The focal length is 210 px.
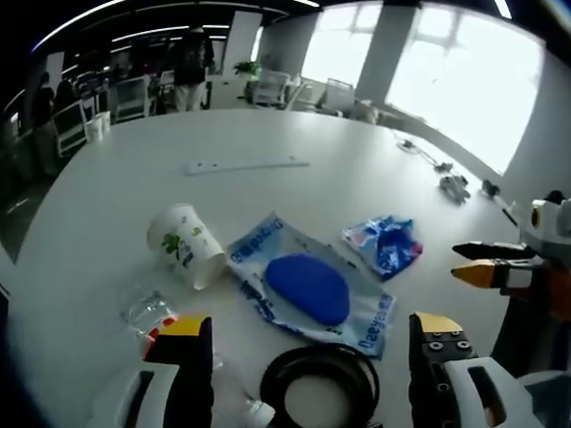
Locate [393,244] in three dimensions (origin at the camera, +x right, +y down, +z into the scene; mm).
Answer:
(179, 50, 316)

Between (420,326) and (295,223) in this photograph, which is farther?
(295,223)

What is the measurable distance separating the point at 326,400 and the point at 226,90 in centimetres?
325.1

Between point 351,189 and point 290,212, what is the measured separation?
0.183m

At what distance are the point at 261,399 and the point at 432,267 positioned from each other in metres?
0.344

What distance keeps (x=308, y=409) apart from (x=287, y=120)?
92.7 centimetres

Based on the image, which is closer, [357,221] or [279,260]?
[279,260]

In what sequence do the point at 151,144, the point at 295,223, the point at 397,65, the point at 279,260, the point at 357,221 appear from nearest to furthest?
the point at 279,260 → the point at 295,223 → the point at 357,221 → the point at 151,144 → the point at 397,65

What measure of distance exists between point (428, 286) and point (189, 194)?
1.437 feet

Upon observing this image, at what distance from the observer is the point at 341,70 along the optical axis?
2907 millimetres

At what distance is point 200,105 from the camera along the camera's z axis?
2362 mm

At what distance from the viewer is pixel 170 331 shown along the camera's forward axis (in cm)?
7.8

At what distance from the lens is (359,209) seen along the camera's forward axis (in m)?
0.404

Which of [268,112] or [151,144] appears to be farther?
[268,112]

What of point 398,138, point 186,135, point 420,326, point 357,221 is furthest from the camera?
point 398,138

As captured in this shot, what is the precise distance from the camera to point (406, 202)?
47.5 centimetres

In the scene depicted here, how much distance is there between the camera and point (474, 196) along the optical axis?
2.408 ft

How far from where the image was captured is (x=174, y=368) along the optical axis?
5.6 centimetres

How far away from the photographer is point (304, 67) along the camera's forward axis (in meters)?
3.737

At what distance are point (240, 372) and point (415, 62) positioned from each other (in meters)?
3.004

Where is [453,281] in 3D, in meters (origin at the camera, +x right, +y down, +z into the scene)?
(0.308, 0.121, 0.284)

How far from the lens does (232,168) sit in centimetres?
44.3

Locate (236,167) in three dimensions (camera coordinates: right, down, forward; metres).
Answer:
(-0.109, -0.103, 0.449)
